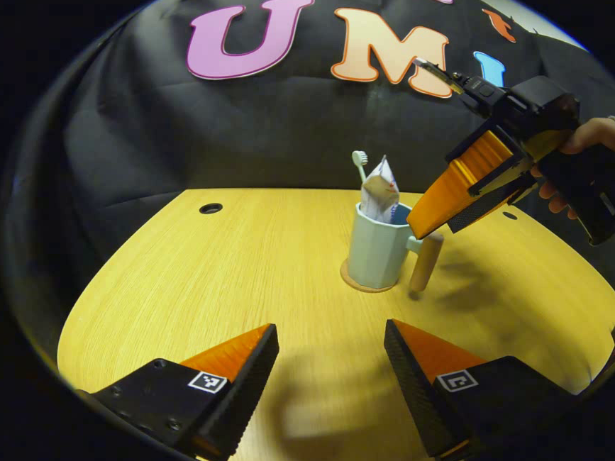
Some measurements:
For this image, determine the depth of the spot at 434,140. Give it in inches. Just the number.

19.9

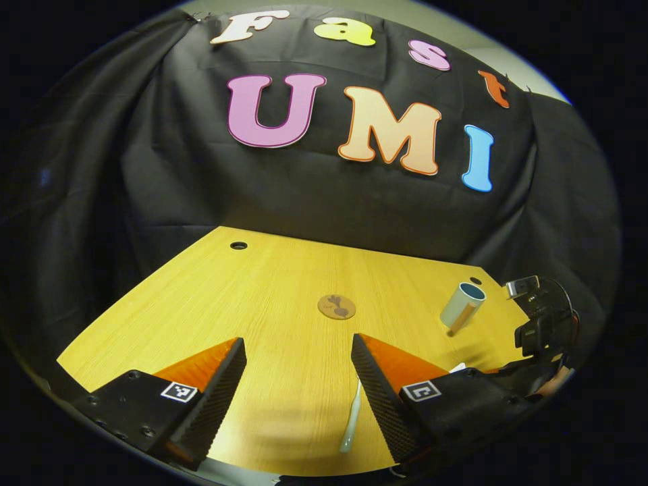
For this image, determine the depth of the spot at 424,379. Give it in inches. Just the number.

3.1

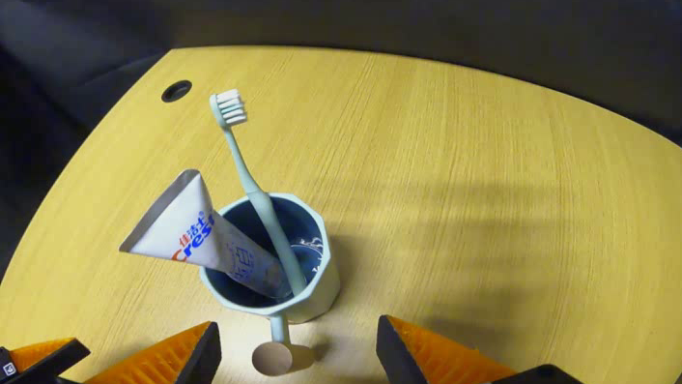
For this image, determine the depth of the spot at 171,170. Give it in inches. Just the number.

11.4

